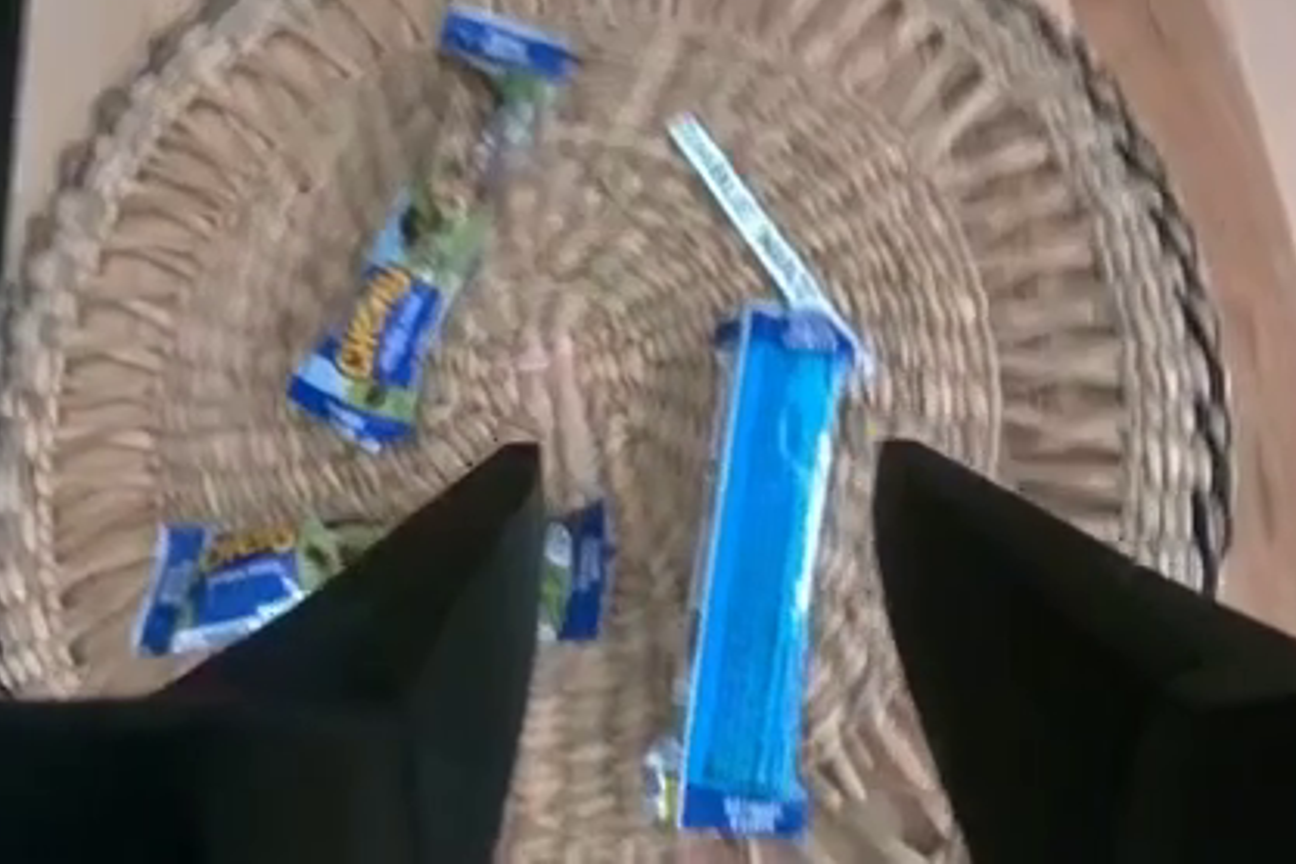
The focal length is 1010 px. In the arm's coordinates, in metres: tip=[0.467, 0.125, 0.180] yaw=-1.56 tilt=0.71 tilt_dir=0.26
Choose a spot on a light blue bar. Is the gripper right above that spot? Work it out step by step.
Light blue bar: pixel (759, 560)
Where the gripper would land: (788, 576)
Offset right in the image ≈ -0.007 m
Offset up in the image ≈ 0.004 m
Image right, in the arm's axes = (cos(yaw), sin(yaw)) = (cos(-1.56), sin(-1.56)) = (0.011, -1.000)
Image up, in the arm's axes = (-sin(yaw), cos(yaw)) = (1.000, 0.011)
Move = offset right × image right + offset up × image up = -0.007 × (0.011, -1.000) + 0.004 × (1.000, 0.011) = (0.004, 0.007) m
Target = tip + move = (0.467, 0.125) + (0.004, 0.007) = (0.471, 0.132) m
Distance to move = √(0.004² + 0.007²) = 0.008 m
Lined up (within 0.02 m)? 0.008 < 0.02, so yes
